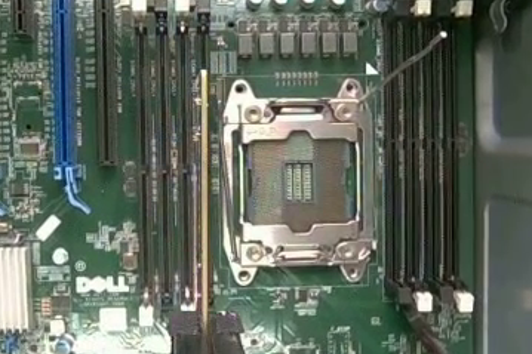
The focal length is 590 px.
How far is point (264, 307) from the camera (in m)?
0.297
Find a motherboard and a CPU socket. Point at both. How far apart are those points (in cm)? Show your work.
Motherboard: pixel (251, 156), depth ≈ 29.2 cm
CPU socket: pixel (297, 159), depth ≈ 29.3 cm
Difference in the image plane ≈ 2.3 cm
Depth difference = 29.3 − 29.2 = 0.1 cm
Straight-line distance = √(difference in the image plane² + depth difference²) = √(2.3² + 0.1²) = 2.3 cm
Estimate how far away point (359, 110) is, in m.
0.293
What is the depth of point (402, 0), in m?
0.280
